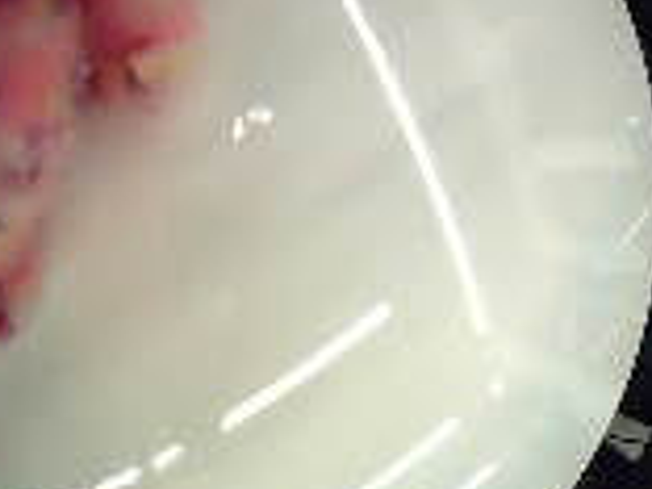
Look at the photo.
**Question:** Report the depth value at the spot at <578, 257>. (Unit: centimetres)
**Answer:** 12.3 centimetres

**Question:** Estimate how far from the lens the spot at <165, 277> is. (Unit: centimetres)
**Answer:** 6.3 centimetres

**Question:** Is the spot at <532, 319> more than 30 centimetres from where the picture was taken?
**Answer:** no

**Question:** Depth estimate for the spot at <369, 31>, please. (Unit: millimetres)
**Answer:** 73 millimetres

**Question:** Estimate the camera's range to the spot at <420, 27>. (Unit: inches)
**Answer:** 3.1 inches

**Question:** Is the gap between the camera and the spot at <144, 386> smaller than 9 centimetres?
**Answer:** yes

